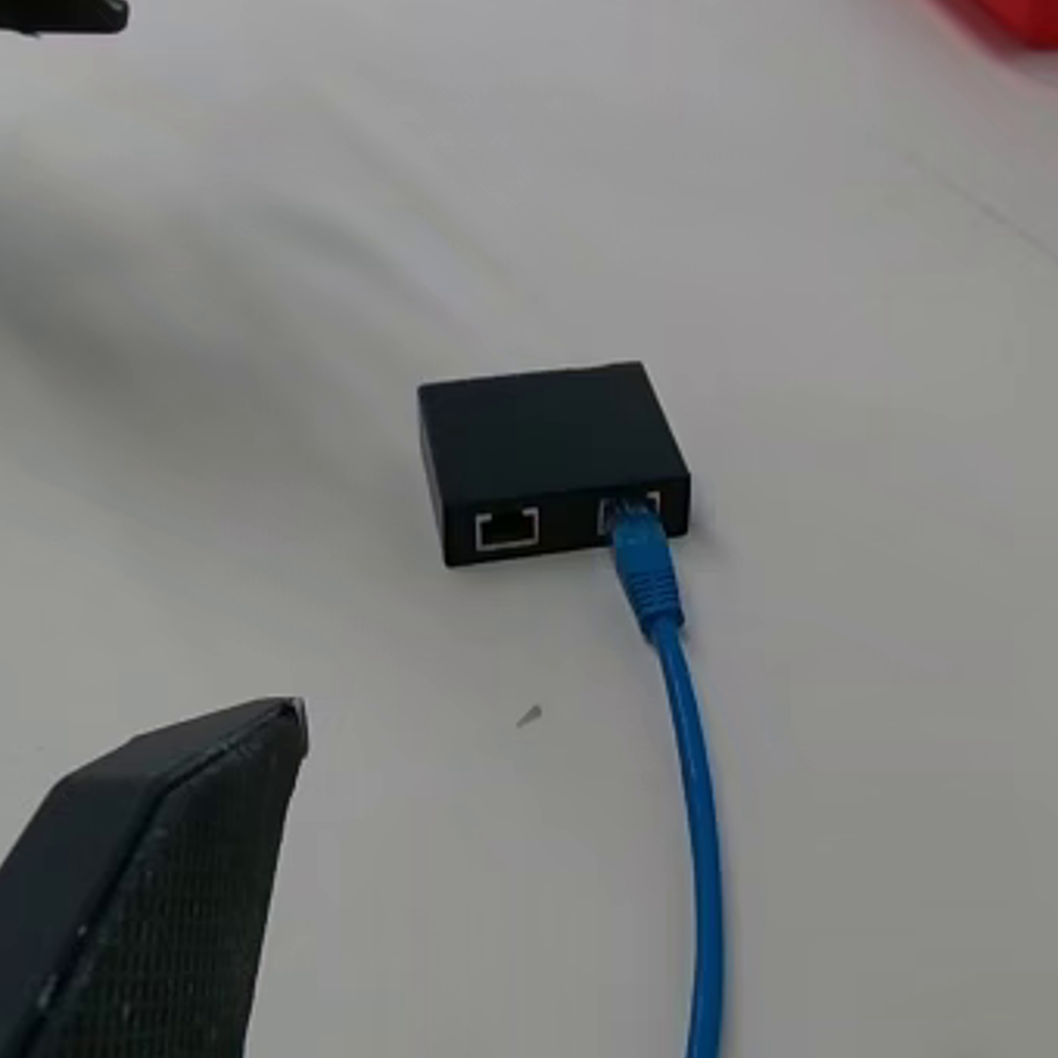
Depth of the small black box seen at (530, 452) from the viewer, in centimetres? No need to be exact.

25 cm

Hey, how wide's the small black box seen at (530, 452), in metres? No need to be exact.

0.05 m

